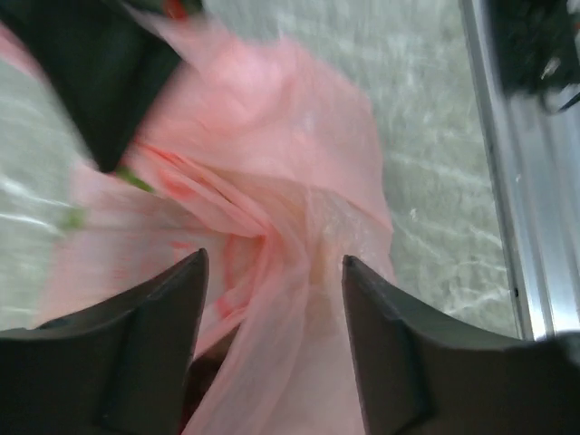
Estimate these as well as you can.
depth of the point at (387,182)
Approximately 12.3 in.
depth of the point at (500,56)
Approximately 12.7 in.
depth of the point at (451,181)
Approximately 12.3 in.
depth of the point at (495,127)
Approximately 12.5 in.
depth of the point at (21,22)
Approximately 4.8 in.
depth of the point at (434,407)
Approximately 2.4 in.
